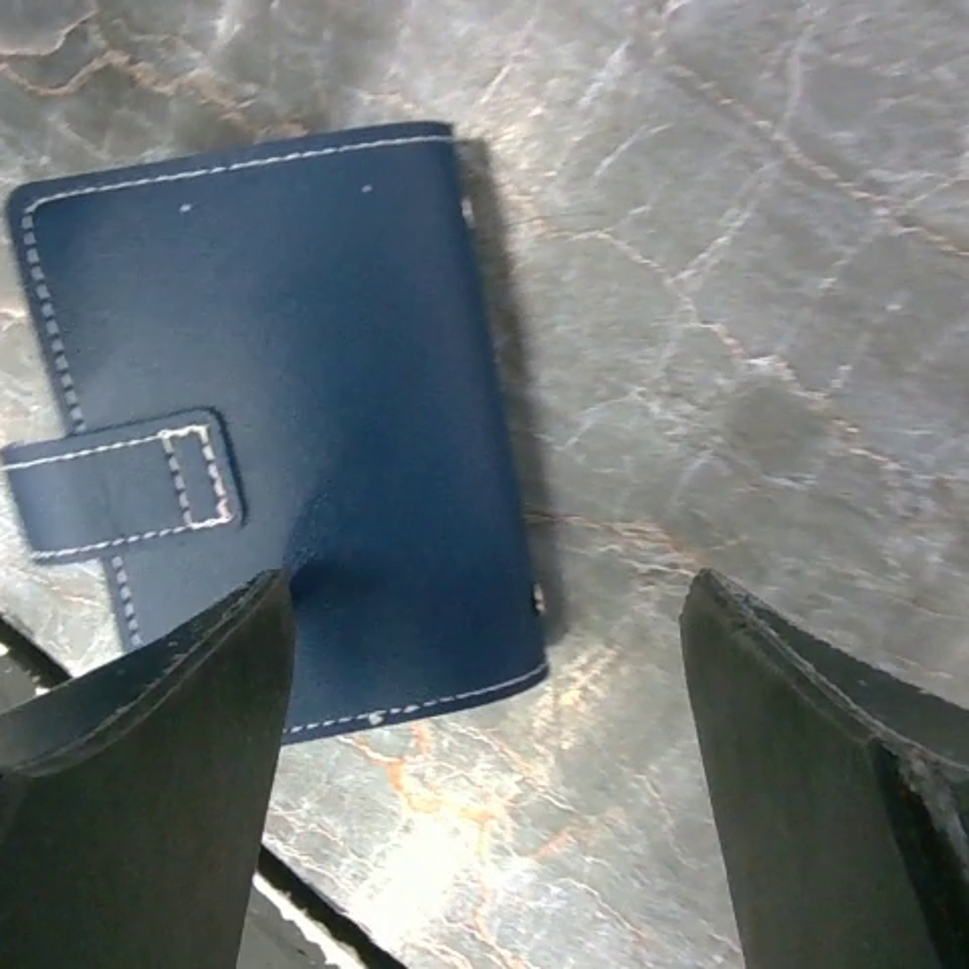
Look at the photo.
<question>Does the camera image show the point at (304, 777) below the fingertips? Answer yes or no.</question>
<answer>Yes.</answer>
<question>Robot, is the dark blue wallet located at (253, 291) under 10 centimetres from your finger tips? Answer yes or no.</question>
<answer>Yes.</answer>
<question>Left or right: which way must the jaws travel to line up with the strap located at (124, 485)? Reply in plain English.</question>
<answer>To bring the tool in line with the strap located at (124, 485), nudge it left.</answer>
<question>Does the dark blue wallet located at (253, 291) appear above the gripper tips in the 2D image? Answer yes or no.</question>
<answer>Yes.</answer>
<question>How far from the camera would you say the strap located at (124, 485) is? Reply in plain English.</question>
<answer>The strap located at (124, 485) lies at roughly 14.9 centimetres from the camera.</answer>
